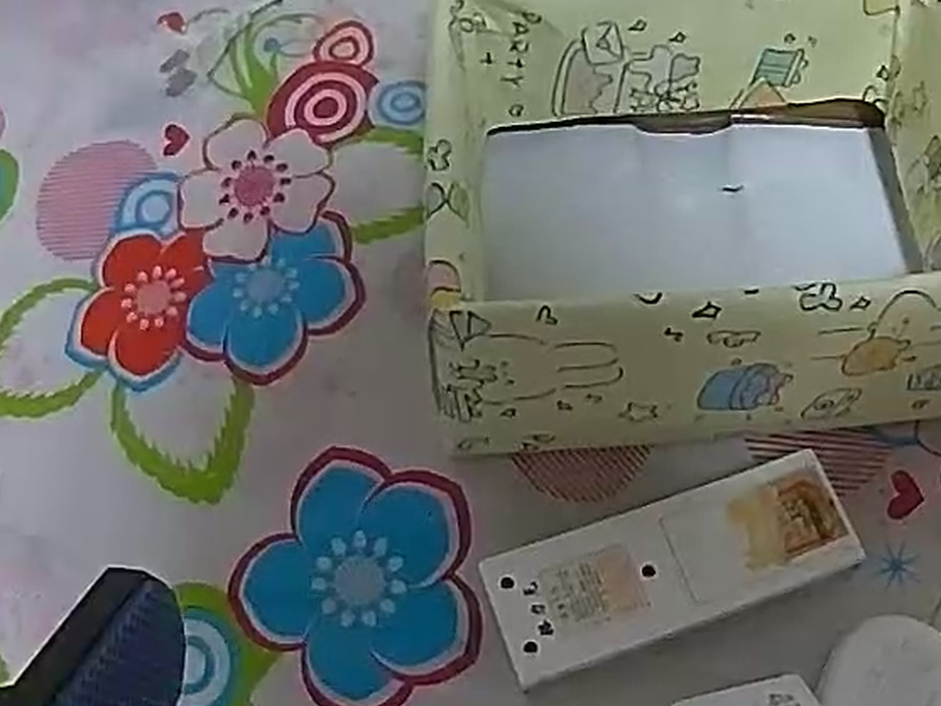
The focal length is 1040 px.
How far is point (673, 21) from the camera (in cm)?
39.1
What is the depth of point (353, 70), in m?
0.466
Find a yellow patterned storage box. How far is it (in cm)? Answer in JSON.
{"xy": [730, 355], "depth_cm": 30.9}
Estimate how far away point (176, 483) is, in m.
0.349
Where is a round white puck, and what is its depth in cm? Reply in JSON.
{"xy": [894, 693], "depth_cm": 30.5}
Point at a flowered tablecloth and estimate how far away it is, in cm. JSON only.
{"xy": [54, 423], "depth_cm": 35.9}
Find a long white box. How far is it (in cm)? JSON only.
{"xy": [671, 570], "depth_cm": 32.6}
